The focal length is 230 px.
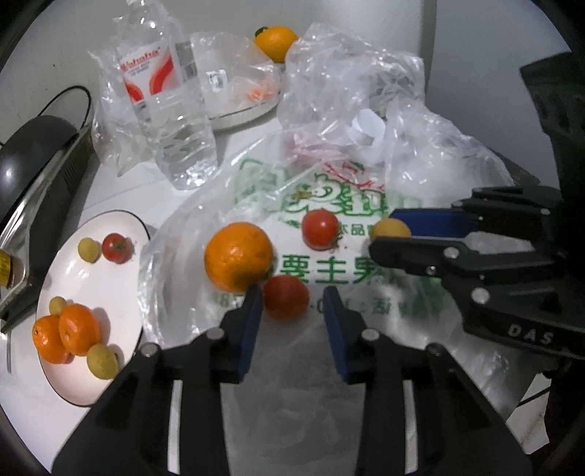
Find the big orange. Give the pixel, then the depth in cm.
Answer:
(238, 255), 12.0 cm

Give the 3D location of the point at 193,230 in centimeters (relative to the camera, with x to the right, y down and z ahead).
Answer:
(-6.2, -0.4, 13.3)

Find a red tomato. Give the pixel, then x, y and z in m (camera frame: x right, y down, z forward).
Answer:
(286, 297), at (-0.003, 0.034, 0.121)

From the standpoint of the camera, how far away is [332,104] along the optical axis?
173 mm

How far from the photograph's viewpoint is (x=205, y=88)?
0.759ft

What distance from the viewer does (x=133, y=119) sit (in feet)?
0.599

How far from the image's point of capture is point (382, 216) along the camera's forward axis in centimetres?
17.7

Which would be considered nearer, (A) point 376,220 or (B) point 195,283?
(B) point 195,283

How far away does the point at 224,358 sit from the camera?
0.069 meters

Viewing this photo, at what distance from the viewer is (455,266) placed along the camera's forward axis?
7.4 centimetres

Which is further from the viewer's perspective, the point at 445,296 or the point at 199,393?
the point at 445,296

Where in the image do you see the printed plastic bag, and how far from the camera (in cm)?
[329,271], 15.3 cm

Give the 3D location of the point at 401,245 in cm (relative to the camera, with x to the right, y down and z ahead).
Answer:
(5.6, 0.4, 10.4)

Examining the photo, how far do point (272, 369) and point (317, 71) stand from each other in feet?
0.757

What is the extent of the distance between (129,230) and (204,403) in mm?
168

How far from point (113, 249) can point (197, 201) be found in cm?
9.1

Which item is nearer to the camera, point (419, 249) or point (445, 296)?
point (419, 249)

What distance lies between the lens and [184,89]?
0.144 metres

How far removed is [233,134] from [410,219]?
25.7 centimetres

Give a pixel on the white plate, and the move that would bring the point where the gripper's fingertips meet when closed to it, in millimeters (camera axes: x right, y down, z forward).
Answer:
(110, 289), offset (-156, 11, 13)

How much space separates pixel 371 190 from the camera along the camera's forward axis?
18.9cm
